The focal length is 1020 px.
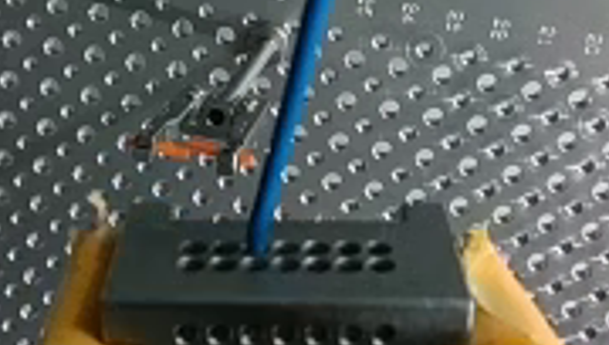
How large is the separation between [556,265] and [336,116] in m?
0.124

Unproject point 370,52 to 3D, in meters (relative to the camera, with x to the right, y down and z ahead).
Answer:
(0.030, -0.054, 0.456)

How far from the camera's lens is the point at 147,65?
1.539 feet

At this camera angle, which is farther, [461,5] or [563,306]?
[563,306]

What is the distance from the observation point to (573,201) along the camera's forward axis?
1.541 ft

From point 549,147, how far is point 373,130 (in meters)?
0.079

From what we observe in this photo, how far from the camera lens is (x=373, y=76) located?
0.460 m

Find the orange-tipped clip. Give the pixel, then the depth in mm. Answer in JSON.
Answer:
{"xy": [211, 133], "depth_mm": 336}

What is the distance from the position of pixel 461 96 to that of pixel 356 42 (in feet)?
0.176

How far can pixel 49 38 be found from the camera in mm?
470

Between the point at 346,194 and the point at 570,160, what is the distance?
102 mm

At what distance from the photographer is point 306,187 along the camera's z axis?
0.480 m

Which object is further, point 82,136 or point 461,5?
point 82,136

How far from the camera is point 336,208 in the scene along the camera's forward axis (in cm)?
48.3

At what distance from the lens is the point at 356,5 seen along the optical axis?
1.476 feet

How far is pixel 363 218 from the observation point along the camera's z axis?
48.3cm

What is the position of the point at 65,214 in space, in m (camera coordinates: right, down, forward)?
(-0.117, 0.021, 0.499)

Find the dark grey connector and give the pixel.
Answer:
(289, 282)
